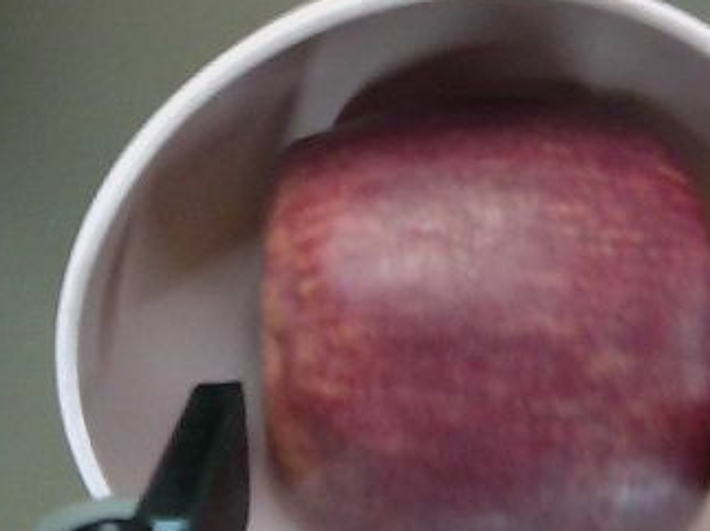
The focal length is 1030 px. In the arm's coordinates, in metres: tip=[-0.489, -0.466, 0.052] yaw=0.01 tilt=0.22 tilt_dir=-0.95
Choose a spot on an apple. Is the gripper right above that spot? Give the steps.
Apple: pixel (497, 351)
Spot straight below the gripper: (489, 431)
Error right in the image ≈ -0.001 m
Error up in the image ≈ 0.022 m
Image right, in the arm's axes = (cos(yaw), sin(yaw)) = (cos(0.01), sin(0.01)) = (1.000, 0.010)
Image up, in the arm's axes = (-sin(yaw), cos(yaw)) = (-0.010, 1.000)
Move = error right * image right + error up * image up = -0.001 * (1.000, 0.010) + 0.022 * (-0.010, 1.000) = (-0.001, 0.022) m
Goal = tip + move = (-0.489, -0.466) + (-0.001, 0.022) = (-0.490, -0.444) m
Length of the move = sqrt((-0.001)^2 + 0.022^2) = 0.022 m
Lined up (within 0.02 m)? 0.022 >= 0.02, so no
